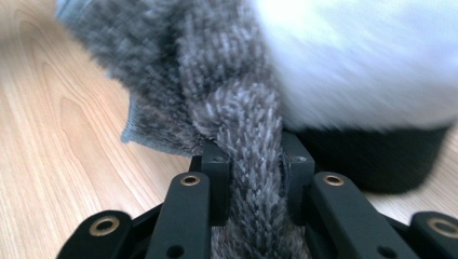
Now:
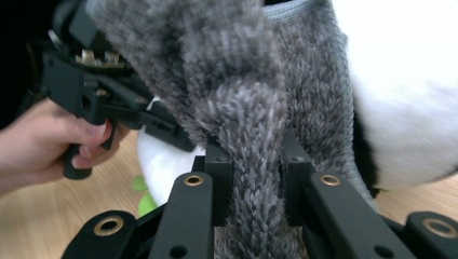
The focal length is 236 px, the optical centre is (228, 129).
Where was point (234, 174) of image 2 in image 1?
moved
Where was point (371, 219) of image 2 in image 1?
on the gripper
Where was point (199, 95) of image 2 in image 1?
moved
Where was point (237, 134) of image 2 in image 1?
moved
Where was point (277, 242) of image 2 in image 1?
moved
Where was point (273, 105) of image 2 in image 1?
moved
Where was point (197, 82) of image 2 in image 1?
moved
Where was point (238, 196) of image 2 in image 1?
moved
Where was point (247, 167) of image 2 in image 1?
moved
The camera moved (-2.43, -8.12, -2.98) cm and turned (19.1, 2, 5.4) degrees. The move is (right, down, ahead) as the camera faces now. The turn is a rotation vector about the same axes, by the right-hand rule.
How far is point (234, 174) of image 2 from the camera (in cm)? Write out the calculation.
In image 1: it moved, so can't triangulate
Estimated depth ≈ 7.8 cm
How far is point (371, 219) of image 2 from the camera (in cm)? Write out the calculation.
In image 1: it moves with the camera, so can't triangulate
Estimated depth ≈ 5.6 cm
